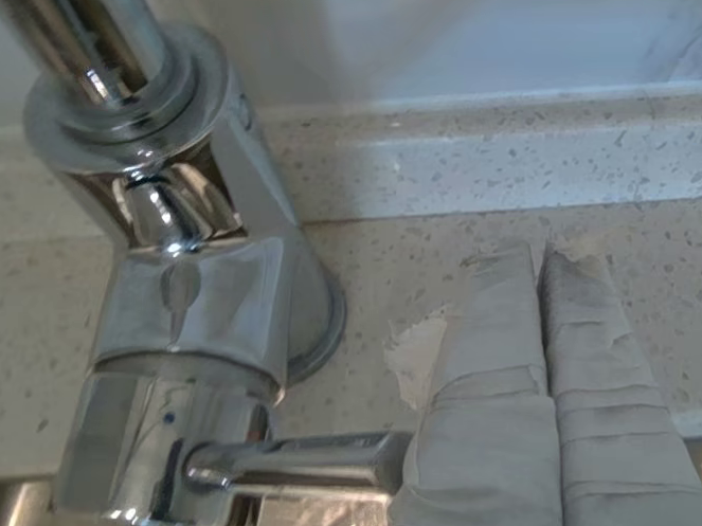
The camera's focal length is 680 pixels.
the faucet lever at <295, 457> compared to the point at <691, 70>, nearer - the faucet lever at <295, 457>
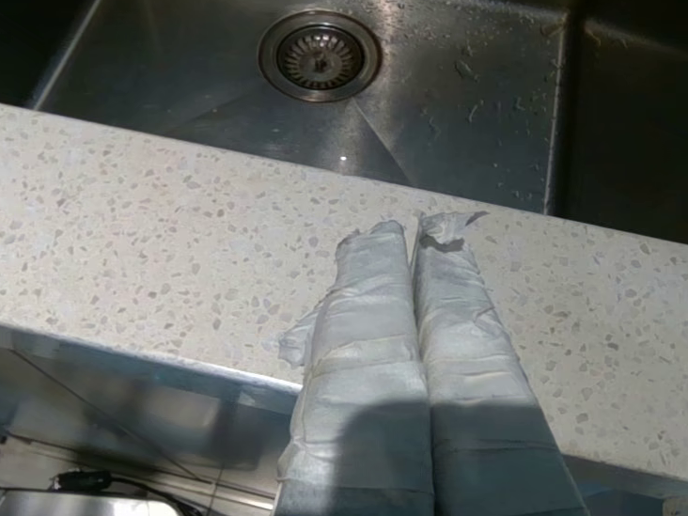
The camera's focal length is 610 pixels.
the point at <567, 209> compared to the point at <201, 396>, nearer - the point at <201, 396>
